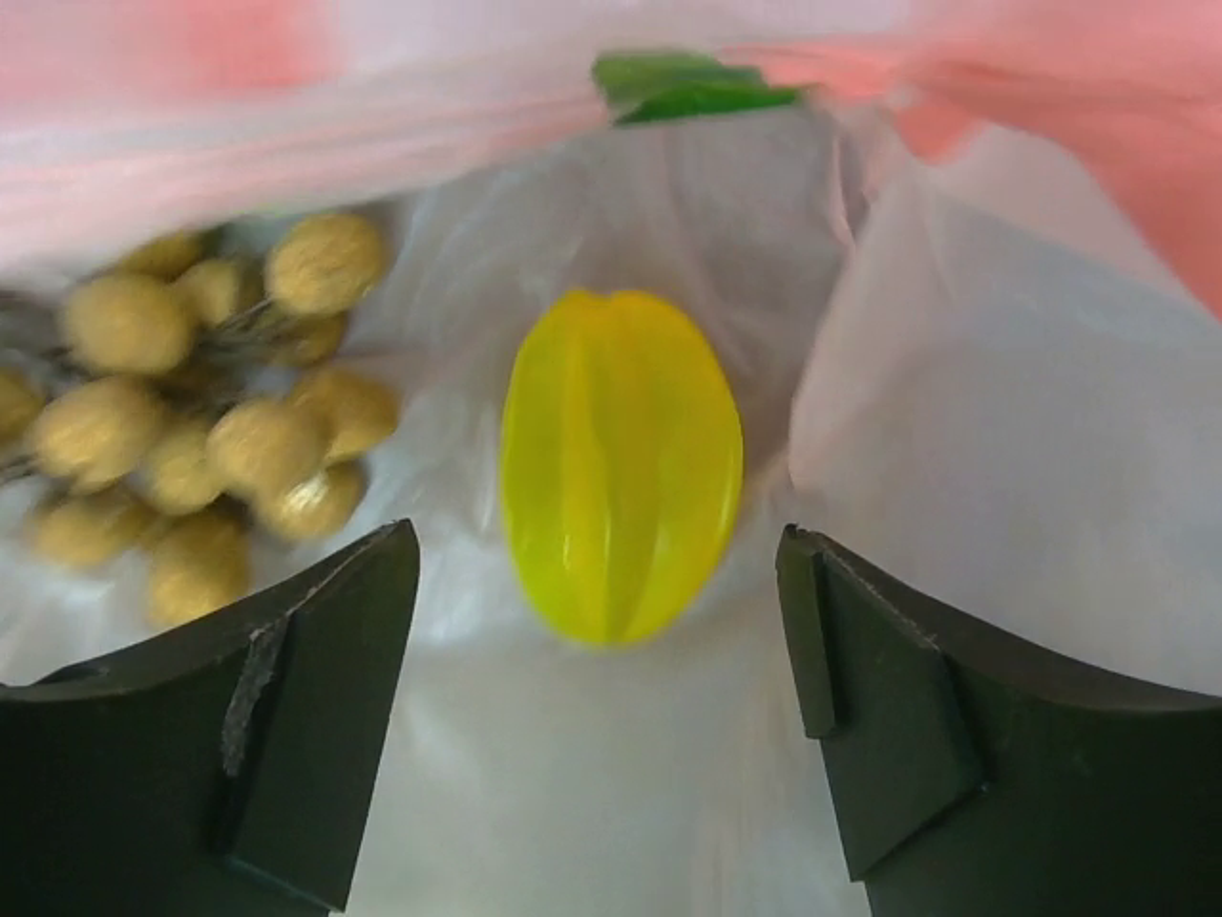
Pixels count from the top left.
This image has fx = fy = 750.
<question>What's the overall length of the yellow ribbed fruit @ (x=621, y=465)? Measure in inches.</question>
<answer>3.5 inches</answer>
